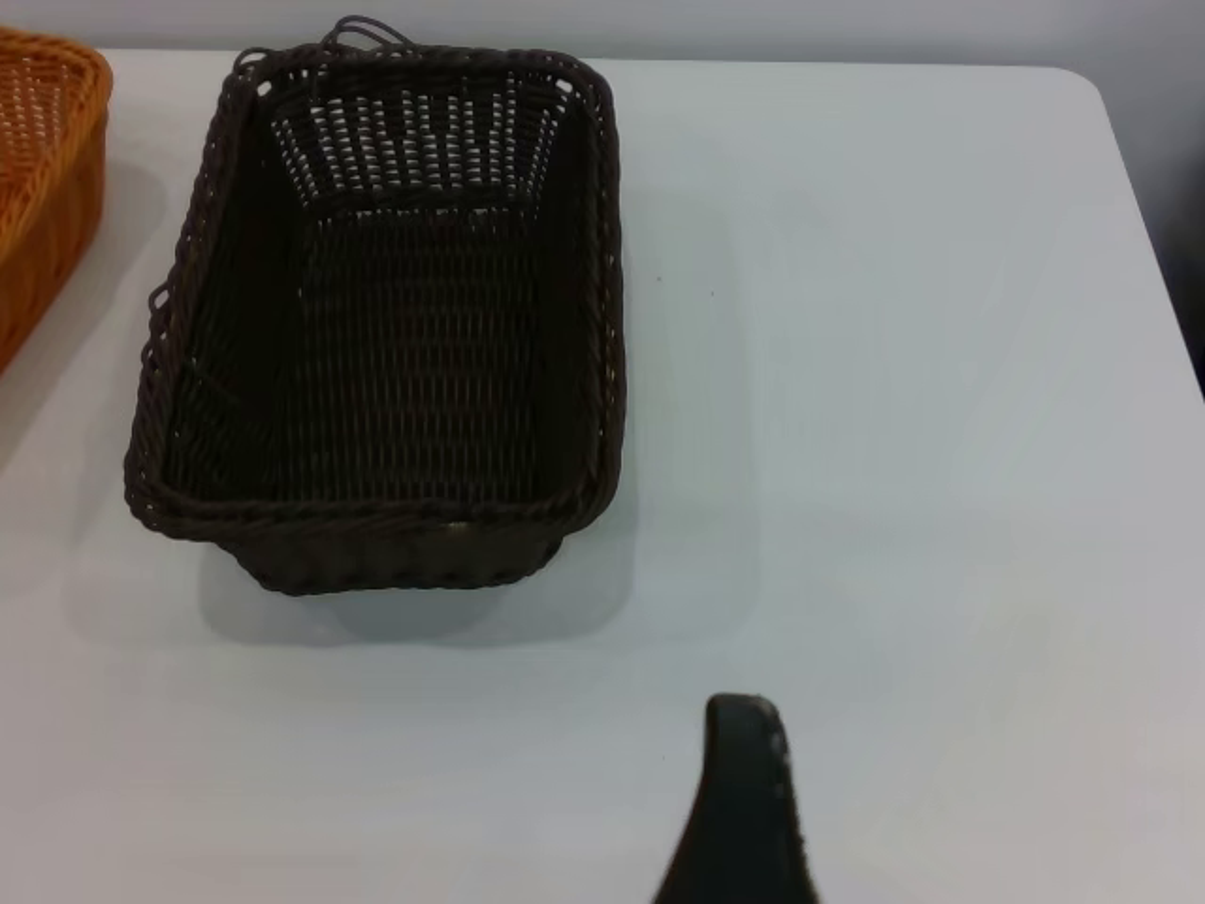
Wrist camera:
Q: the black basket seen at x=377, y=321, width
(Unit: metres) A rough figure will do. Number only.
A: 0.21
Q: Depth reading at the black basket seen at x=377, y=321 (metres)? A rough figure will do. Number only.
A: 0.63
